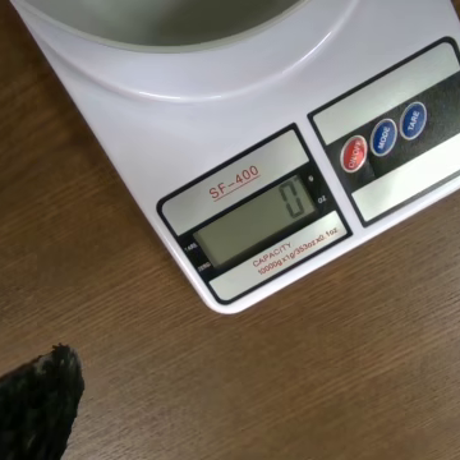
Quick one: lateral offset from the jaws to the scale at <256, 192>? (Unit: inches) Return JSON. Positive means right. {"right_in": -0.4}
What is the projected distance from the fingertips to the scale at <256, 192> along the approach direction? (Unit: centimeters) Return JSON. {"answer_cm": 9.5}
